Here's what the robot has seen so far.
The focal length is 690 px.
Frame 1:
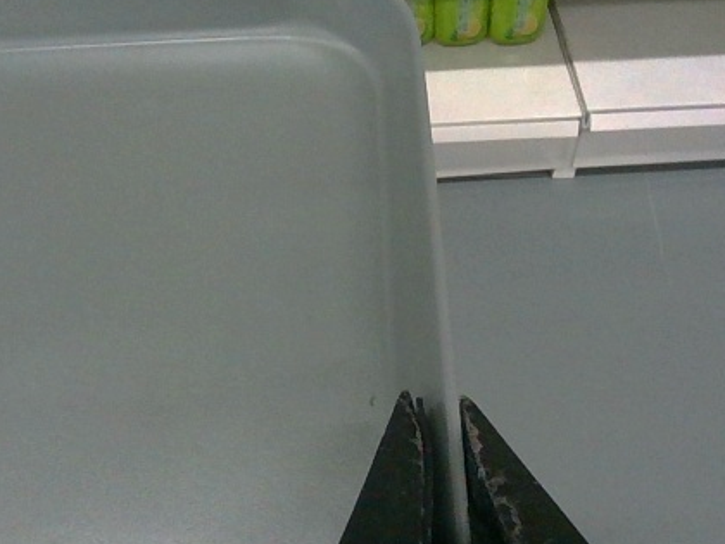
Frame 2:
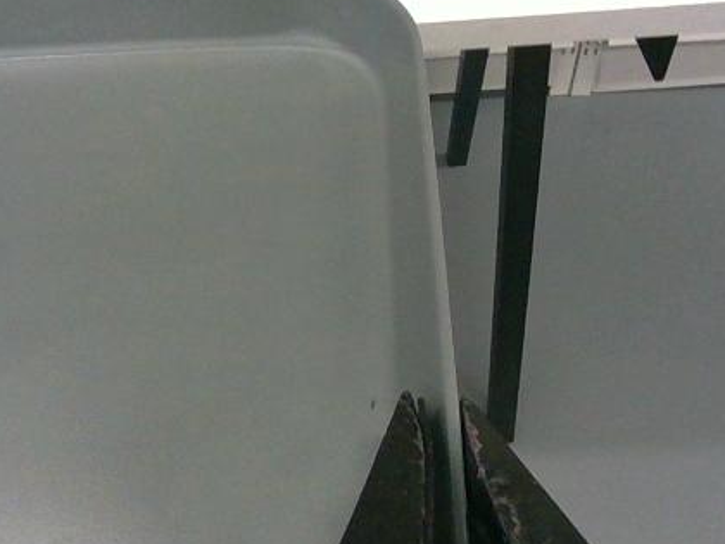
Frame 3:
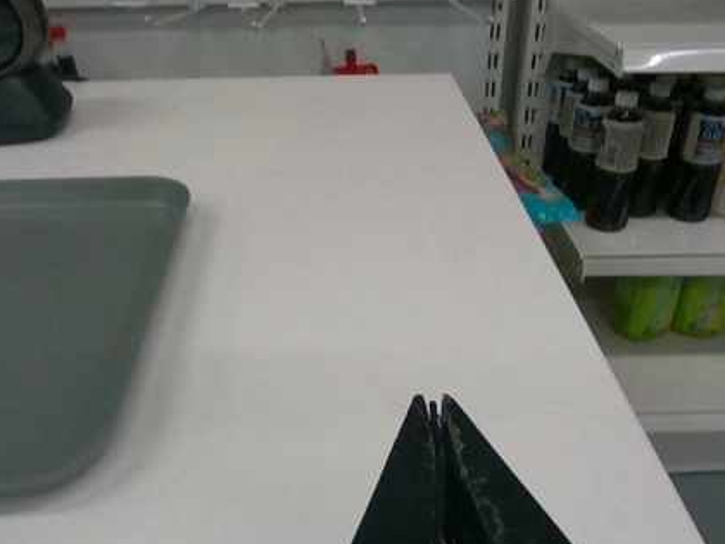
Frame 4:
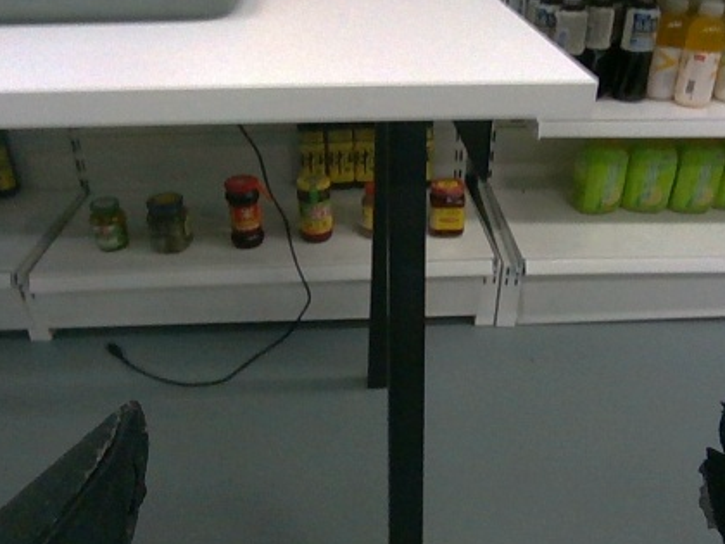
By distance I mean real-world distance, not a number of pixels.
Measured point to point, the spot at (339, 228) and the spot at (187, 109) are 108.0 centimeters apart.
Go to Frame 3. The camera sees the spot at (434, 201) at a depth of 47.6 centimeters.
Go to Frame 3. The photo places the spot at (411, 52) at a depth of 122.4 centimeters.
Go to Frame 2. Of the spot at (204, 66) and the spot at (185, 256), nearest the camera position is the spot at (185, 256).
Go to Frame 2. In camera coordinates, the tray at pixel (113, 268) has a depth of 12.9 centimeters.
